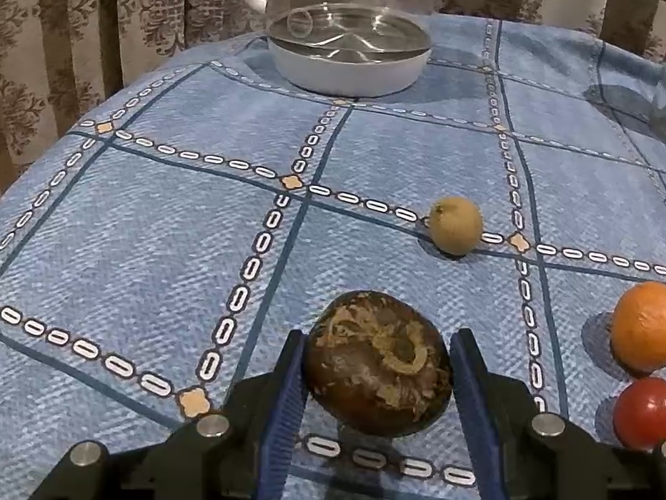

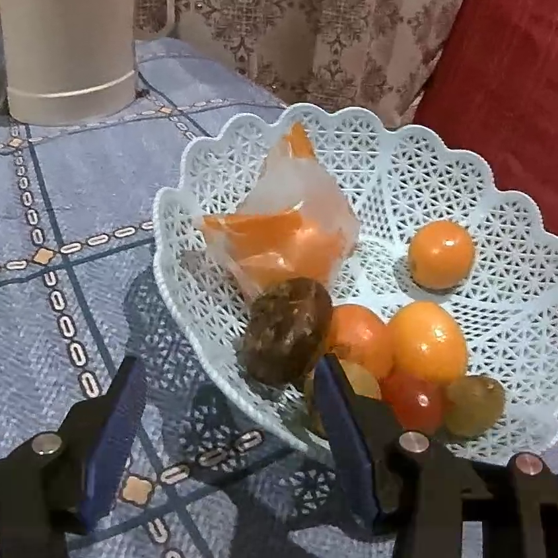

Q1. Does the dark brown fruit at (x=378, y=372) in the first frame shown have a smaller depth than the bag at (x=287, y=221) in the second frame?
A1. yes

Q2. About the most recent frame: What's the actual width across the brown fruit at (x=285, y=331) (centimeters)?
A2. 2.8 cm

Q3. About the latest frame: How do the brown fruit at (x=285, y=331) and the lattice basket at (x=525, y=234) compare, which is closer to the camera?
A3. the brown fruit

